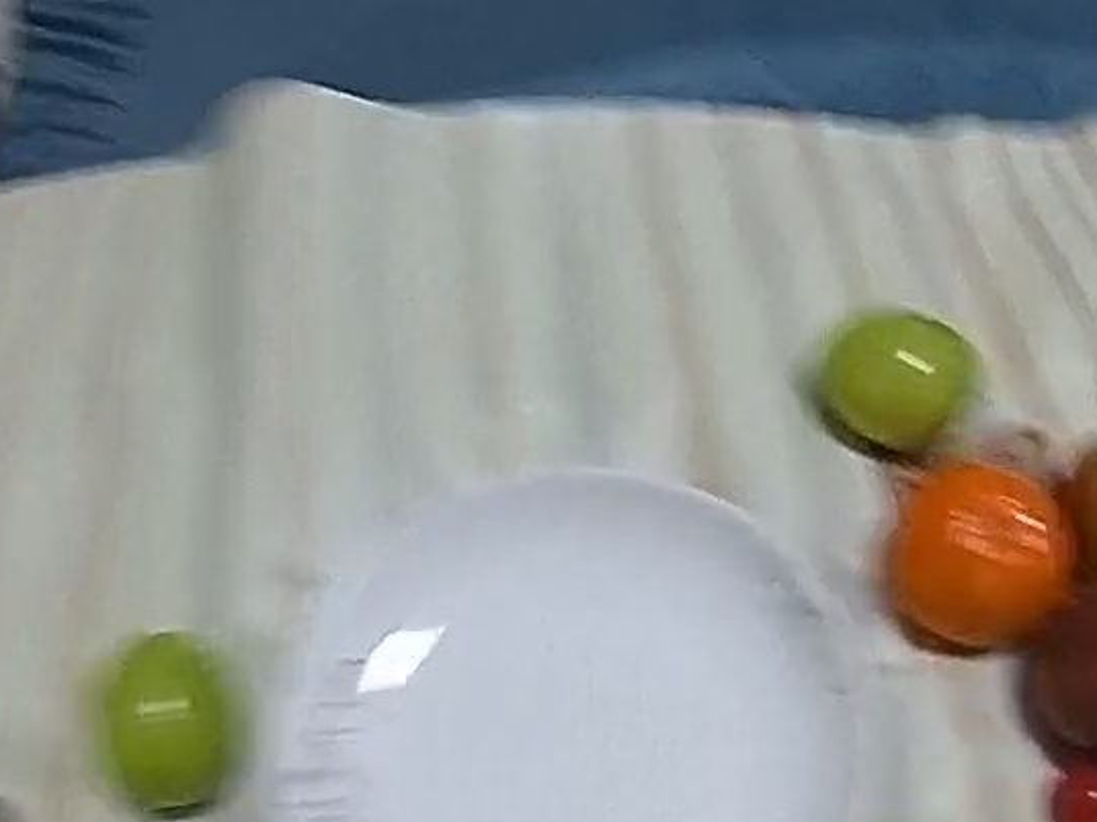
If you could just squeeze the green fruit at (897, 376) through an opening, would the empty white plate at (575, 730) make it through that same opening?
No.

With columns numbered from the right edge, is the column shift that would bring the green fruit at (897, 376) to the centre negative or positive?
Positive.

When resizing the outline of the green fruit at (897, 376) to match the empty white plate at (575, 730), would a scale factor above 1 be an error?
No.

